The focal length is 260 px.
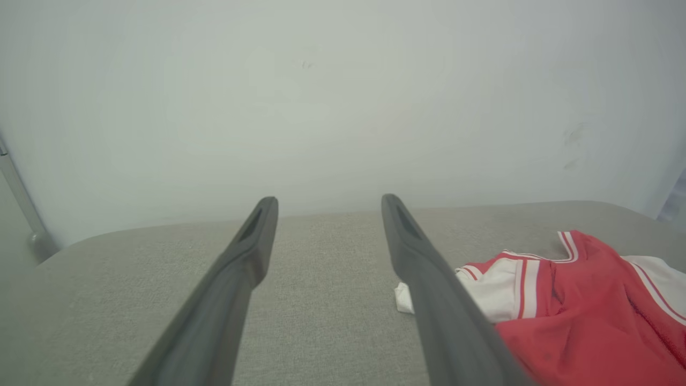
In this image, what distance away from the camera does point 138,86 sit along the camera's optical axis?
0.51 meters

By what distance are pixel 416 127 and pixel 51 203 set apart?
878mm

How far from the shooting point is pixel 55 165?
0.55m

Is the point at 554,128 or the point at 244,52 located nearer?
the point at 244,52

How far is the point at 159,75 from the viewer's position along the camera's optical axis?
51.2cm

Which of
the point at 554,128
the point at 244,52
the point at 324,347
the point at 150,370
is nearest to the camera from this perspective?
the point at 150,370

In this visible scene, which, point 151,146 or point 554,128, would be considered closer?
point 151,146

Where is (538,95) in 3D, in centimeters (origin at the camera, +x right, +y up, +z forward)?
(49.1, 22.9, 64.5)

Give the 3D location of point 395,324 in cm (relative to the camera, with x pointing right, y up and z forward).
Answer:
(5.2, -13.6, 25.7)

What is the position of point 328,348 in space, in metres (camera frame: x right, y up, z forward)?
(-0.012, -0.146, 0.234)

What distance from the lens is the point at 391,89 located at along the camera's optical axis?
0.59 metres

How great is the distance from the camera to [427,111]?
2.030ft

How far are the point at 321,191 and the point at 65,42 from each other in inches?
23.01

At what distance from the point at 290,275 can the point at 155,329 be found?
0.14 meters

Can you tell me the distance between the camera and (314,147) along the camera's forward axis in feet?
2.01

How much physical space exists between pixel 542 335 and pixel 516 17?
25.77 inches

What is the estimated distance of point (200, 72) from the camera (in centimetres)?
52.0

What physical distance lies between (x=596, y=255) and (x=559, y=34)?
0.57 m

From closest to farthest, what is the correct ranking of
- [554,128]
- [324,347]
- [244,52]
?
[324,347] → [244,52] → [554,128]

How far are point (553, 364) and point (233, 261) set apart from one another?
247mm

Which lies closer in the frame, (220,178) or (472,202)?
(220,178)

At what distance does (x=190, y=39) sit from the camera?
0.50 meters

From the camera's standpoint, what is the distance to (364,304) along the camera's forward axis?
0.917 ft
